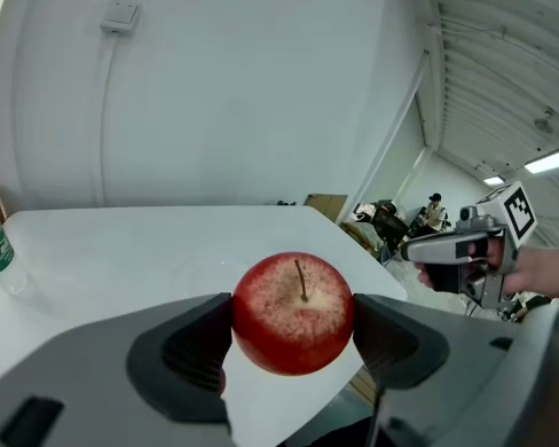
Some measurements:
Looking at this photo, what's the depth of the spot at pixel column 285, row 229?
0.608 m.
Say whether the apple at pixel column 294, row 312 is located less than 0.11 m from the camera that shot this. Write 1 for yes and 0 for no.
1
